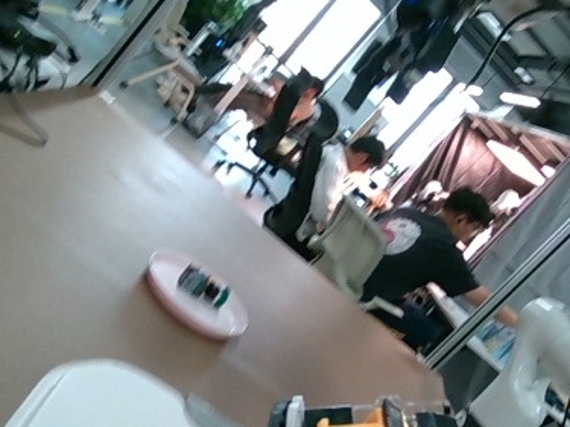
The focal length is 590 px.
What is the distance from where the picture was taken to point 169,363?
0.762 meters

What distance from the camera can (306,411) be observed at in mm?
144

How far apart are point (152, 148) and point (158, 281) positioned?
693 millimetres

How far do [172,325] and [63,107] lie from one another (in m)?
0.642

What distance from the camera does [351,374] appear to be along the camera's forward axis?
120.0 centimetres

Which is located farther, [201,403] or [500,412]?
[500,412]

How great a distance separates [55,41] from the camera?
1.451m

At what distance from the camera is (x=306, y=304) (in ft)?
4.476

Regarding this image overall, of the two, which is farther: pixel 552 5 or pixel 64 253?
pixel 64 253

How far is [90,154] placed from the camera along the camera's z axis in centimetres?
117.7

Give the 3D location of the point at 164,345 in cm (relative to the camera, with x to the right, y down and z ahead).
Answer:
(-15.6, 17.5, 78.9)

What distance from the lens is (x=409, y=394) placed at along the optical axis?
54.20 inches

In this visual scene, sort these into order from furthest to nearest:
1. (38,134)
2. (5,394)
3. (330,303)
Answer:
1. (330,303)
2. (38,134)
3. (5,394)

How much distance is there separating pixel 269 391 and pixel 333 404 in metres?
0.178

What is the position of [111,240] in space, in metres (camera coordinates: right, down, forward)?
(-0.259, 0.044, 0.936)

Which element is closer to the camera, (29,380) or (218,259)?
(29,380)

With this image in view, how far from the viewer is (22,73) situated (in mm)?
1245

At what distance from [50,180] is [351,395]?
64.1 cm

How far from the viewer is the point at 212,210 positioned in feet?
4.762

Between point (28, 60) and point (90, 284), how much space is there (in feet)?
2.239

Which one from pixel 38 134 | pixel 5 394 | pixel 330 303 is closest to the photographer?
pixel 5 394

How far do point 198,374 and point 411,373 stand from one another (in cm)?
91.8

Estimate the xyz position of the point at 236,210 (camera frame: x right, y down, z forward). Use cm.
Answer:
(-12.5, -0.5, 161.7)
